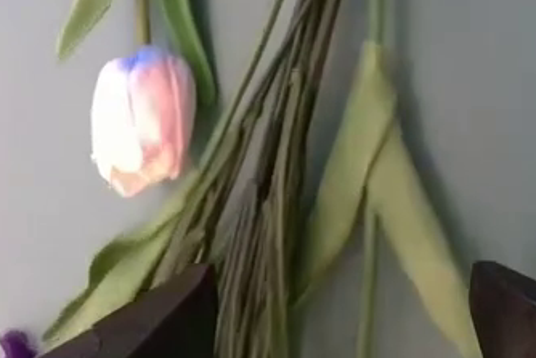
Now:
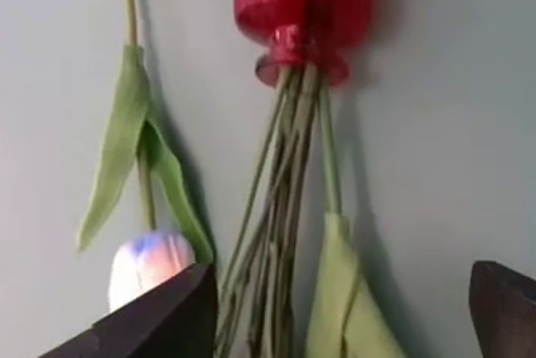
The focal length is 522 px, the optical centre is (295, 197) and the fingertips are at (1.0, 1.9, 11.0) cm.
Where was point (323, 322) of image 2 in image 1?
[344, 166]
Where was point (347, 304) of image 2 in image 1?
[375, 149]
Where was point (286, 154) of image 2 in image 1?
out of view
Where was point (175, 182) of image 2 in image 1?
out of view
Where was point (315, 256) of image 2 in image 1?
[343, 91]
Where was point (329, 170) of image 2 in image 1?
out of view
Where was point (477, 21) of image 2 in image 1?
out of view
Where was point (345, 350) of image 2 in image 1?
[365, 201]
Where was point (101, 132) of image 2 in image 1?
out of view
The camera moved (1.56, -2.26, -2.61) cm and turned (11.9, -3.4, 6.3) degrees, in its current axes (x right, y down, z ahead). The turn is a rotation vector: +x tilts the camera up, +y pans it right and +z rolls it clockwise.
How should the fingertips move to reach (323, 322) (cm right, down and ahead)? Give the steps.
Match in image 1: (344, 166)
Lens distortion: small
With the camera's turn undone = (344, 166) rotated by (-11.9, 3.4, -6.3) degrees = (378, 268)
Shift in x = 378 - 323 = 55 px
Pixels from centre = 378 - 295 = 83 px
Depth = (focal length * move right - pixels from centre * move ahead) / shift = (522 * 1.56 - 83 * (-2.61)) / 55 = (814.32 - (-216.63)) / 55 = 1030.95 / 55 = 18.7 cm
Right of the camera = (x - centre x) * depth / focal length = (323 - 295) * 18.7 / 522 = 1.0 cm
Down from the camera = (y - centre y) * depth / focal length = (322 - 197) * 18.7 / 522 = 4.5 cm
From the fingertips = (right, down, depth) - fingertips = (1.0, 4.5, 18.7) - (1.0, 1.9, 11.0) = (0.0, 2.6, 7.7) cm
Is that point where the fingertips would close? no
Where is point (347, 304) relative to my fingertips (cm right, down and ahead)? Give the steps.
Match in image 1: (375, 149)
Lens distortion: small
With the camera's turn undone = (375, 149) rotated by (-11.9, 3.4, -6.3) degrees = (407, 247)
Shift in x = 407 - 347 = 60 px
Pixels from centre = 407 - 295 = 112 px
Depth = (focal length * move right - pixels from centre * move ahead) / shift = (522 * 1.56 - 112 * (-2.61)) / 60 = (814.32 - (-292.32)) / 60 = 1106.64 / 60 = 18.4 cm
Right of the camera = (x - centre x) * depth / focal length = (347 - 295) * 18.4 / 522 = 1.8 cm
Down from the camera = (y - centre y) * depth / focal length = (304 - 197) * 18.4 / 522 = 3.8 cm
From the fingertips = (right, down, depth) - fingertips = (1.8, 3.8, 18.4) - (1.0, 1.9, 11.0) = (0.8, 1.9, 7.4) cm
Is that point where the fingertips would close? no
